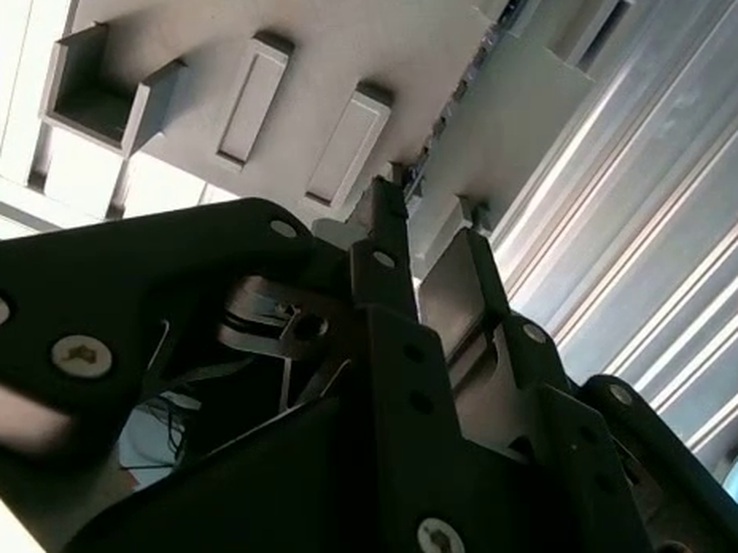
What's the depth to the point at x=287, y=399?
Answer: 11 cm
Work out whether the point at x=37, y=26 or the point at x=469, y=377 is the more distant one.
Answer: The point at x=37, y=26
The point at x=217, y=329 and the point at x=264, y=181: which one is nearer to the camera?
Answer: The point at x=217, y=329
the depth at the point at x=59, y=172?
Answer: 31 cm
